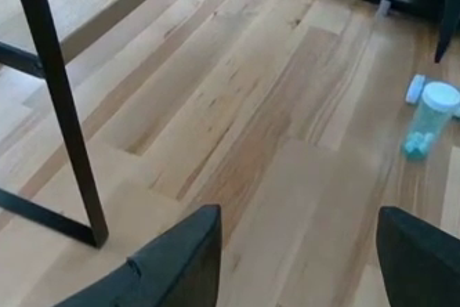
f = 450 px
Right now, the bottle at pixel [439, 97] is 26 cm from the gripper tips.
